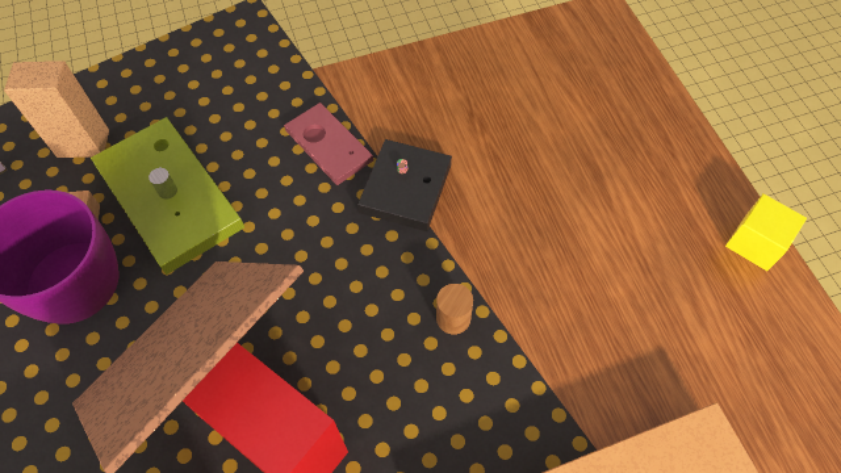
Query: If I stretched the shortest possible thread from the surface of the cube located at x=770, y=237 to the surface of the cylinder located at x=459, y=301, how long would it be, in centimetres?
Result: 22.1 centimeters.
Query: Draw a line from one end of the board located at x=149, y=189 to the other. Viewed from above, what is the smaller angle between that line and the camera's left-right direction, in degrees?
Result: 53°.
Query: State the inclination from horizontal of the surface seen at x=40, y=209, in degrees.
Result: 88°.
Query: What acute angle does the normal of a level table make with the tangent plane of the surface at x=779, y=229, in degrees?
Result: 90°.
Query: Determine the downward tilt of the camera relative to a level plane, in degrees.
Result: 61°.
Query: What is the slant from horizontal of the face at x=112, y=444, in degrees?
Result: 49°.
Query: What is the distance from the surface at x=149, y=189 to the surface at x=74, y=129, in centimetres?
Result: 8.1 centimeters.
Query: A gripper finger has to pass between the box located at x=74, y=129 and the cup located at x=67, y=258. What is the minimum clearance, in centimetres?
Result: 7.9 centimeters.
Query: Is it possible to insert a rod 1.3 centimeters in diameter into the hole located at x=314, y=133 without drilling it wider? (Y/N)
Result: Y.
